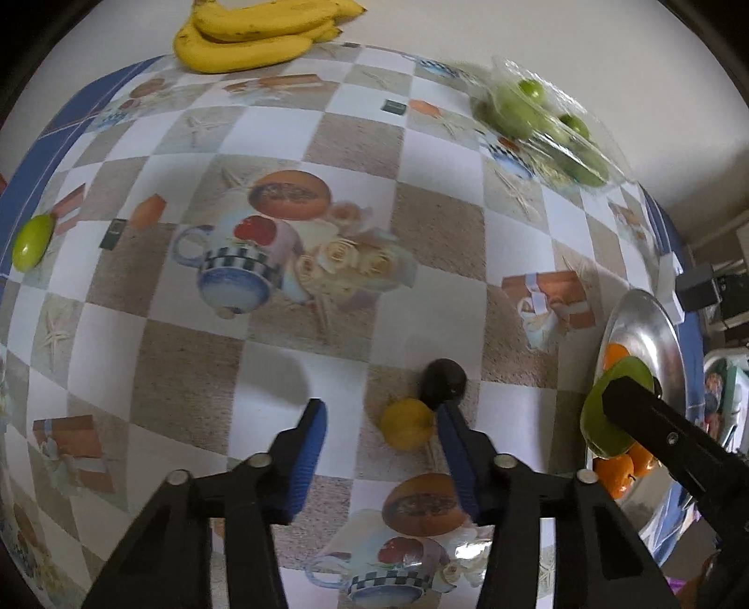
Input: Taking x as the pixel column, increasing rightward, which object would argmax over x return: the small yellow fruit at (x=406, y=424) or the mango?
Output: the mango
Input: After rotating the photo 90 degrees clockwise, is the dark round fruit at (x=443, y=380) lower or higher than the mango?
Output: higher
